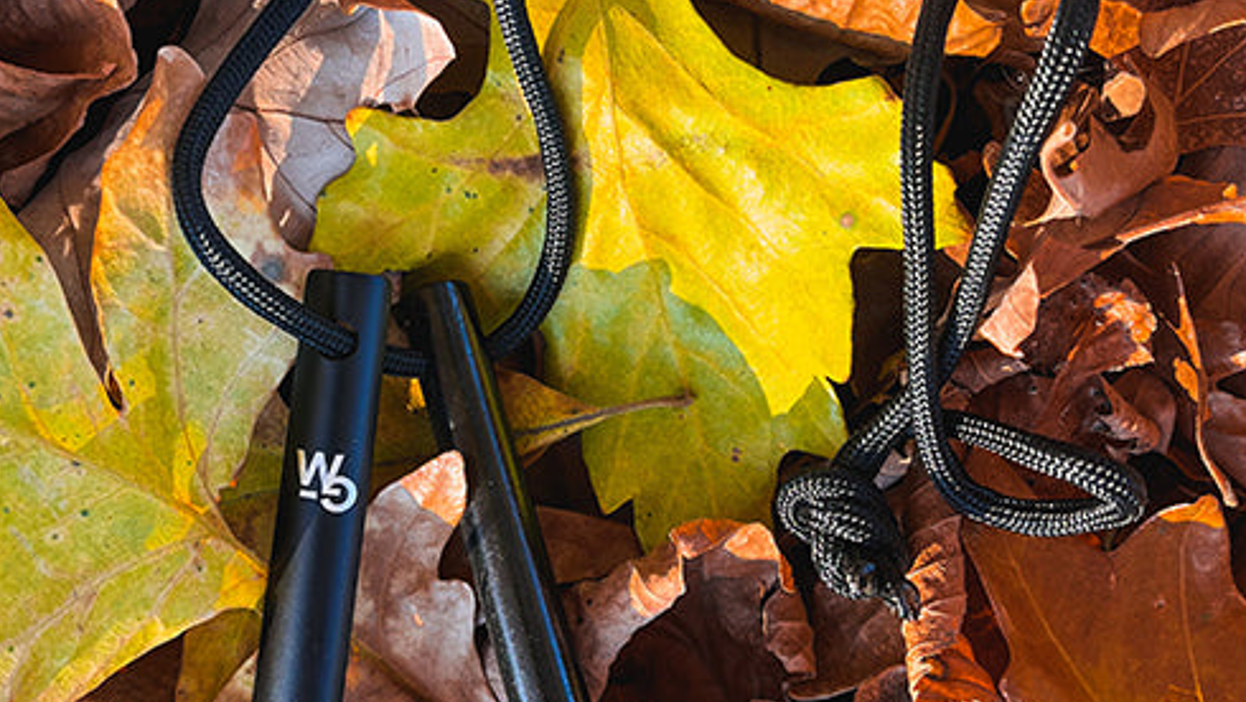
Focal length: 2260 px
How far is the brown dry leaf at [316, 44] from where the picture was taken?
29cm.

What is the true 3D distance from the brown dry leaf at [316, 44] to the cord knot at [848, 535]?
9cm.

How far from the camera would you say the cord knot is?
28cm.

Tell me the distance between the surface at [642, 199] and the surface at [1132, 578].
8cm.

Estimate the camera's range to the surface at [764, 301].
29cm.

